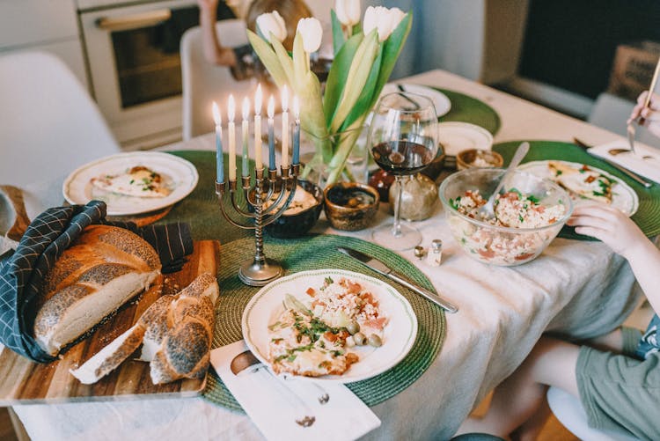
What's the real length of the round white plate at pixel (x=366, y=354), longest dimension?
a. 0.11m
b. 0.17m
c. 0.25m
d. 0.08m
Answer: c
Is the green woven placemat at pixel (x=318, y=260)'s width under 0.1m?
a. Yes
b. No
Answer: b
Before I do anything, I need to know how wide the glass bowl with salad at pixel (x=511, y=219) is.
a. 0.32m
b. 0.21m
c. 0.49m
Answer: b
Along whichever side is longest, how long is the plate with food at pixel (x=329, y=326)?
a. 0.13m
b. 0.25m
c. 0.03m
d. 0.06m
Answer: b
